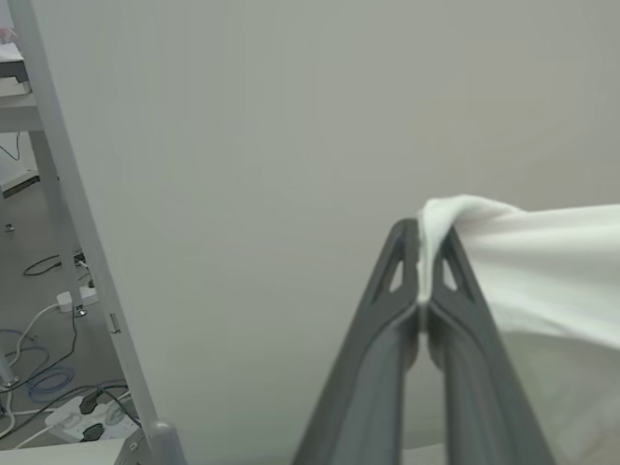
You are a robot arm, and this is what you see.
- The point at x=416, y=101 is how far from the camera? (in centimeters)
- 54.5 centimeters
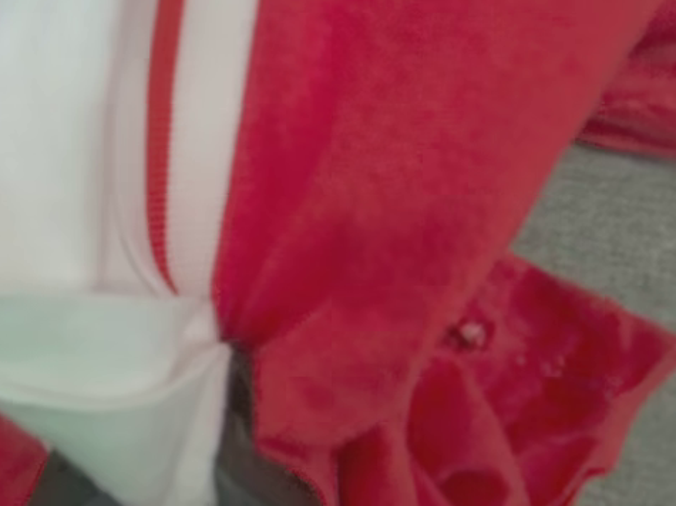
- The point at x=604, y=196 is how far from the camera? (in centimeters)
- 12.4 centimeters
